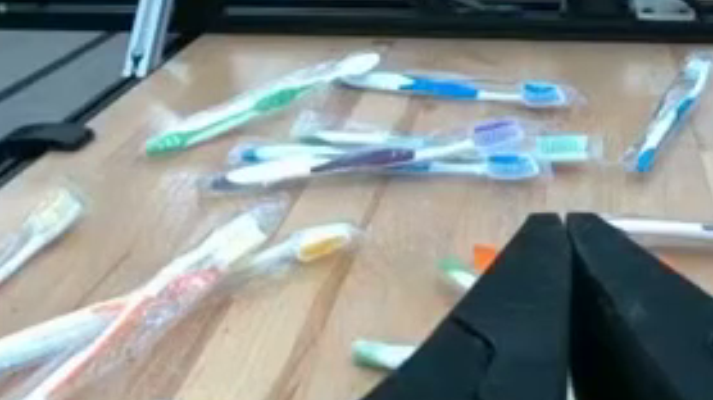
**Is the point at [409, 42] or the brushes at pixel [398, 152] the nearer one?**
the brushes at pixel [398, 152]

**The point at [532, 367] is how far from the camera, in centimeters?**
6.5 cm

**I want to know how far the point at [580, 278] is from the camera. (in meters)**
0.085 m

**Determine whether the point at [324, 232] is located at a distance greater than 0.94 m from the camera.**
no

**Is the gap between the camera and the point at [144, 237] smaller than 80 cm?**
yes

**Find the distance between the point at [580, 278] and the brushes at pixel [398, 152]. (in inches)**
16.3 in

